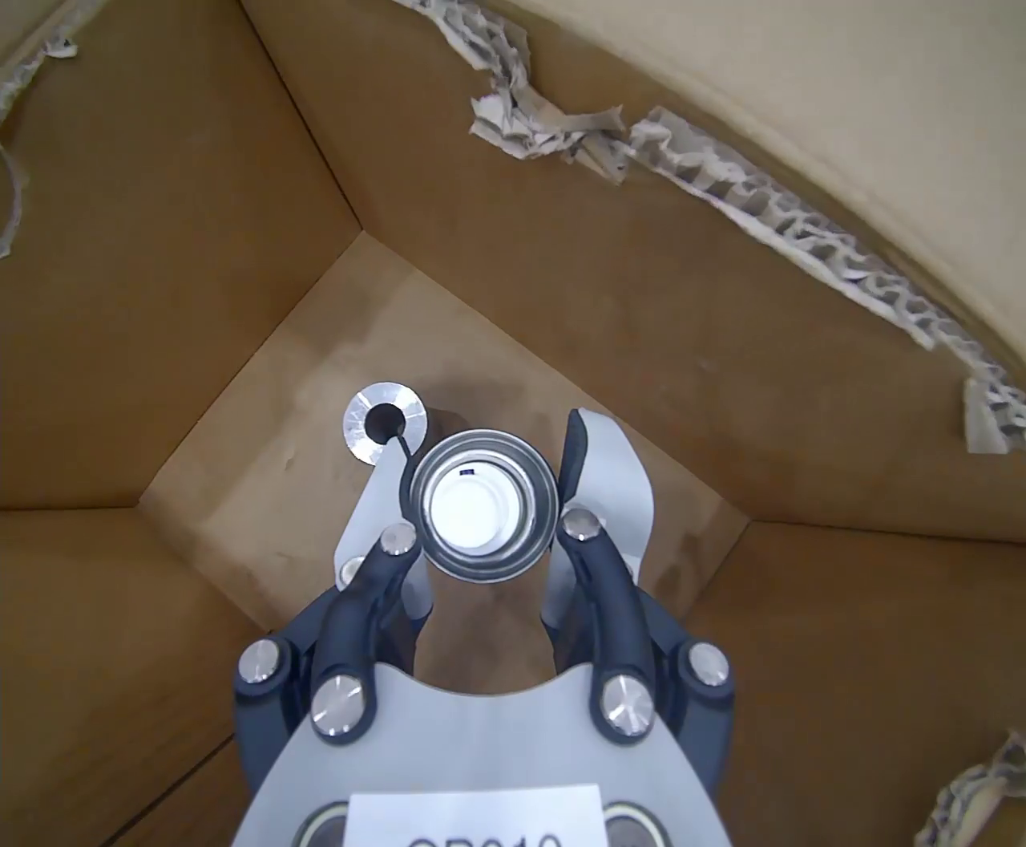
the white cap at column 475, row 504 width - 2.3 centimeters.
